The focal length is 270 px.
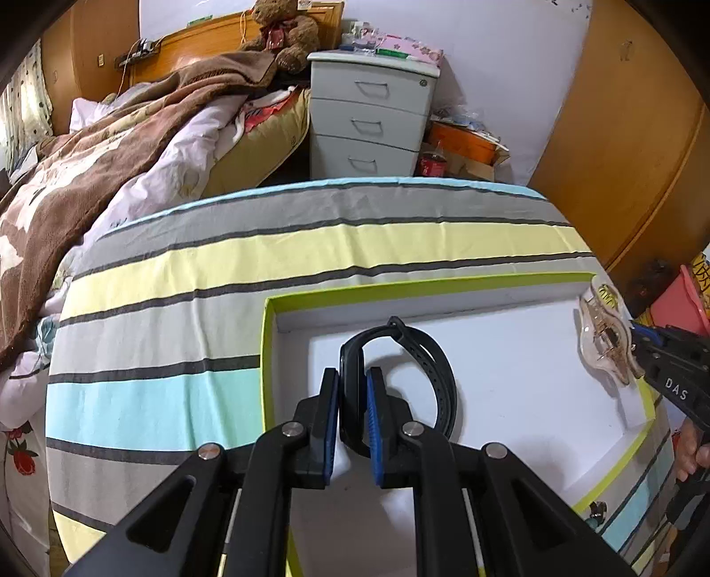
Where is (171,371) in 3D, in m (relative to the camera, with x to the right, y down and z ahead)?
(-0.105, 0.039, 0.131)

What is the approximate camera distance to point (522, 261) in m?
0.212

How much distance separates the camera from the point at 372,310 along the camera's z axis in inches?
5.84

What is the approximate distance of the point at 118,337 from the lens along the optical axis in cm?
13.6

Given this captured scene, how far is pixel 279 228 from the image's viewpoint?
0.199 m

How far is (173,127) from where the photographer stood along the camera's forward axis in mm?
399

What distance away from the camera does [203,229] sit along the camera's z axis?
7.62 inches

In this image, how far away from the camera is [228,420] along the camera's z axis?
0.398 feet

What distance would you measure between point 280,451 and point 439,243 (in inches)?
7.57

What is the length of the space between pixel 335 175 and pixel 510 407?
3.206ft

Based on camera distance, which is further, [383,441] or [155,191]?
[155,191]

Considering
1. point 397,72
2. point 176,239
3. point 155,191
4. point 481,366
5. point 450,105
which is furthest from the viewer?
point 450,105

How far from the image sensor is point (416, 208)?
230mm

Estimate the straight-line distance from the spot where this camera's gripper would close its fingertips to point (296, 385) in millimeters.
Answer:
29

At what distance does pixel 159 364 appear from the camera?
132mm

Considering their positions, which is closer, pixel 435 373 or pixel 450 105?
pixel 435 373

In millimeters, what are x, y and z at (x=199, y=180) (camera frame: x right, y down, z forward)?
(-284, -234, 416)

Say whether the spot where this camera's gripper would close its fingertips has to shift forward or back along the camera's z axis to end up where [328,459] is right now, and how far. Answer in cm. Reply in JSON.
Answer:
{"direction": "back", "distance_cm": 6.4}

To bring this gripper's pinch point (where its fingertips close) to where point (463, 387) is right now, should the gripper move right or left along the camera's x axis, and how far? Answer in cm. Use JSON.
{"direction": "right", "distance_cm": 6.4}

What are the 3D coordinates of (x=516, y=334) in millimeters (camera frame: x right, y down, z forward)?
(115, 20, 164)

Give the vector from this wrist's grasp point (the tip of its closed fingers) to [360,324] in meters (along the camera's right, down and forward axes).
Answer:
(0.005, -0.024, 0.024)

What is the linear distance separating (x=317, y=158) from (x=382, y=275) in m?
0.881

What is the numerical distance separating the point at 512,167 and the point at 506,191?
1154 mm

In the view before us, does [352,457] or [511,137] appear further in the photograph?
[511,137]

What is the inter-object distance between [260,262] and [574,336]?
9.99 inches

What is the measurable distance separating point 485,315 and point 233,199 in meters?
0.228

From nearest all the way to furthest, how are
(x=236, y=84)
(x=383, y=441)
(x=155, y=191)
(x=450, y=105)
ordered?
(x=383, y=441) → (x=155, y=191) → (x=236, y=84) → (x=450, y=105)
